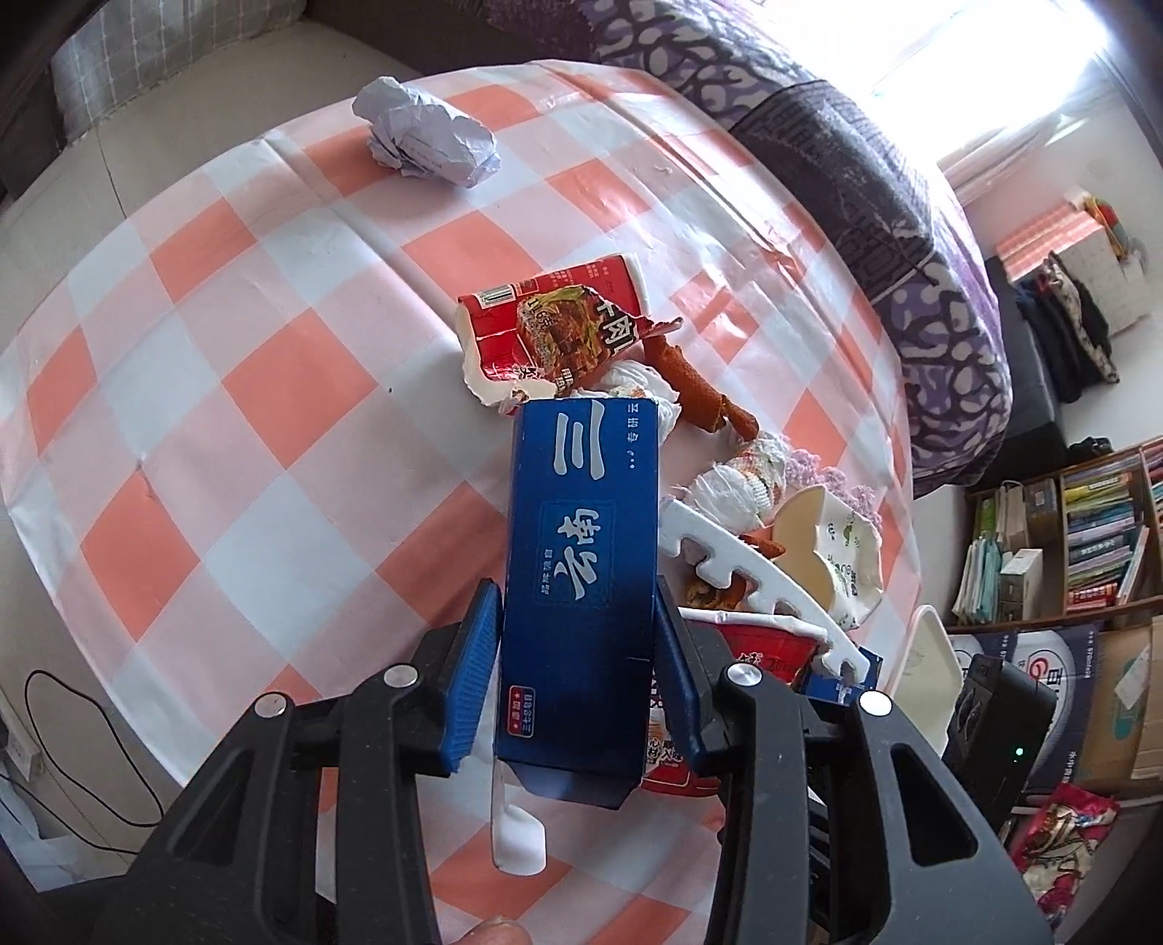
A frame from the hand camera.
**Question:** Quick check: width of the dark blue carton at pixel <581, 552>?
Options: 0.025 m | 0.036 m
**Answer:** 0.036 m

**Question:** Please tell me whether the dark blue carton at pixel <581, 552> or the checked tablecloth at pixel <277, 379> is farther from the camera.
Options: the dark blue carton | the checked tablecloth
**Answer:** the checked tablecloth

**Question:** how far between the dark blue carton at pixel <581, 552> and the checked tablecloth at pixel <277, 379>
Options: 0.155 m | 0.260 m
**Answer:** 0.155 m

